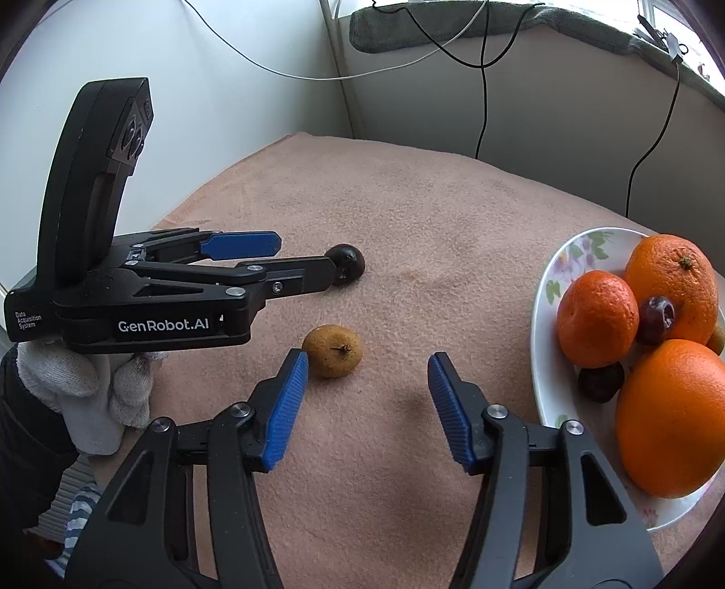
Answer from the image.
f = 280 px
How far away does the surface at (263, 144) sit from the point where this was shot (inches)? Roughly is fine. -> 15 inches
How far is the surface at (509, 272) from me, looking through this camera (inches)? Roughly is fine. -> 6 inches
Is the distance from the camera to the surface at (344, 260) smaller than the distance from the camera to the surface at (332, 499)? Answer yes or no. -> no
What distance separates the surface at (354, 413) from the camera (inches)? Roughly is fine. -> 5 inches
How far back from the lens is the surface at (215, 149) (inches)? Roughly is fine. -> 12 inches
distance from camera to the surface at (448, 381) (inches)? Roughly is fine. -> 4 inches
